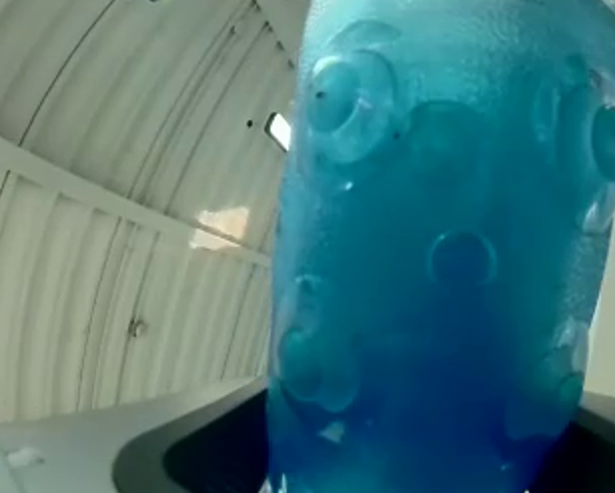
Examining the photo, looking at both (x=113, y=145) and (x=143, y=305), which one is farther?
(x=143, y=305)

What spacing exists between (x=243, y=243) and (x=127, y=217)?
1137 millimetres

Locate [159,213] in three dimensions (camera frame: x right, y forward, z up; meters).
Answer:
(-0.983, 2.033, 0.212)

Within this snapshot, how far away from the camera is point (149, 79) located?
1703mm

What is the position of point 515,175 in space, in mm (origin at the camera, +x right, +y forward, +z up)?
(33, 41, 12)

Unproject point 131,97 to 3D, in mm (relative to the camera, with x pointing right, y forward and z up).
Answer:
(-1054, 1655, 837)

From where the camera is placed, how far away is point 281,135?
2431mm

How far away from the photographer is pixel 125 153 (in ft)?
5.709

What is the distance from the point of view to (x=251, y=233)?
2893 mm

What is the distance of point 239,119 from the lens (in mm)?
2395

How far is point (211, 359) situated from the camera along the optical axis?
9.141ft

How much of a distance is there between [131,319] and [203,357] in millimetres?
840

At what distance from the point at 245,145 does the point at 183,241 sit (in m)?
0.911

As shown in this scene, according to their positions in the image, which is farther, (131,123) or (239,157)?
(239,157)

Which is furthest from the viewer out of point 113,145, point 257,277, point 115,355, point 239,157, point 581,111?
point 257,277

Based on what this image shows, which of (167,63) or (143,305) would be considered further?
(143,305)

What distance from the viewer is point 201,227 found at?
7.840 ft

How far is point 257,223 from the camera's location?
2.928 metres

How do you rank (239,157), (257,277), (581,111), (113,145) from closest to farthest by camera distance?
(581,111)
(113,145)
(239,157)
(257,277)

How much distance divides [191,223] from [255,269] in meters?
0.927

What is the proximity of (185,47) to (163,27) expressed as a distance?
199 millimetres

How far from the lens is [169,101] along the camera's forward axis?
6.118 feet

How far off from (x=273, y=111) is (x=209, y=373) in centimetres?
244.2
